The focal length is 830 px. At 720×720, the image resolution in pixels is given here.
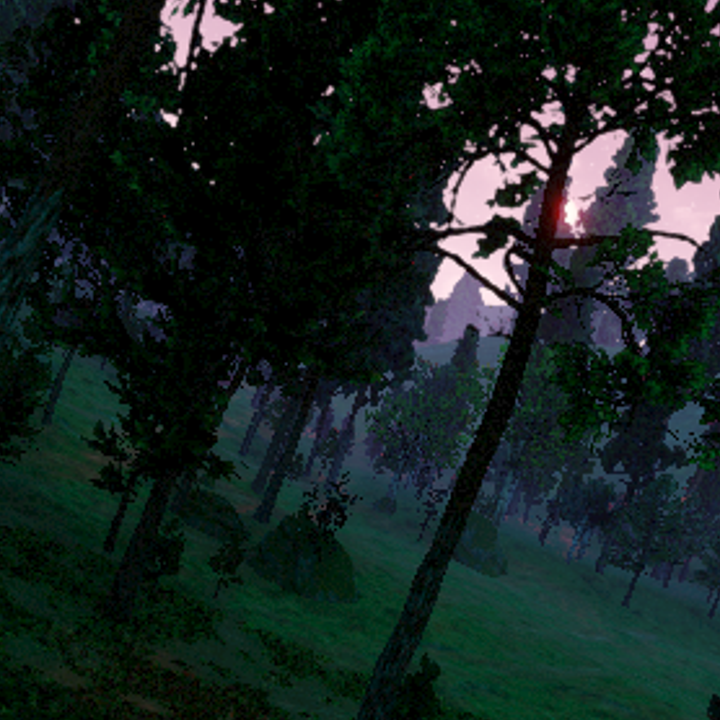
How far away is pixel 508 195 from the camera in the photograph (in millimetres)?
21811

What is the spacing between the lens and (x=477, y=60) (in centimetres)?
1812

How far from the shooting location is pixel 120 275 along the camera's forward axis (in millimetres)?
30095

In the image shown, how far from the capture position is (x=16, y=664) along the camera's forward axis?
19086 mm

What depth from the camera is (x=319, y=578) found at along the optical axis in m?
49.7

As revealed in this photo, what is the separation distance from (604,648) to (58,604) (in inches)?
2062

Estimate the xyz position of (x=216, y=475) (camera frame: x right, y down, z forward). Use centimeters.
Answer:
(-494, 401, 2763)

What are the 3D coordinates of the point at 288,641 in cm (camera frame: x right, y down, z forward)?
(-338, 1314, 3729)

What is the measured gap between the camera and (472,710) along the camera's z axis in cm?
3695

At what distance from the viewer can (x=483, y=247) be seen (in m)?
23.2

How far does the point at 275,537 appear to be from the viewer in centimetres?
5202

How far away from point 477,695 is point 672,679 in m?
31.4

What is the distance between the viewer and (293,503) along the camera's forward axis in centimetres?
7755

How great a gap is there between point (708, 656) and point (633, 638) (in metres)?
9.38

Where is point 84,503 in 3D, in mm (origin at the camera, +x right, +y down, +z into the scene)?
(-16401, 8651, 47605)

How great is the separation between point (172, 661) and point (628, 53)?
23.1 m
